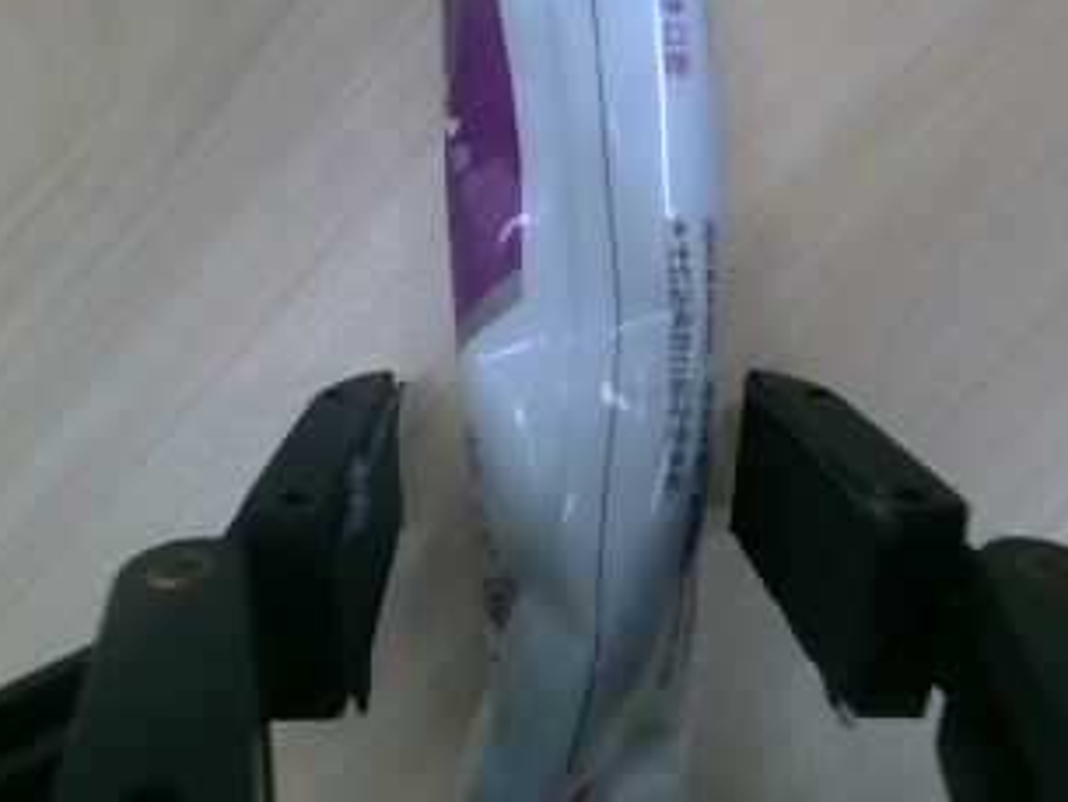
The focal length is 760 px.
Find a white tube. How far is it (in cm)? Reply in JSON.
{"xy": [583, 145], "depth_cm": 8.8}
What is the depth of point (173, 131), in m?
0.117
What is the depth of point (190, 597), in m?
0.062
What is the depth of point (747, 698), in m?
0.116
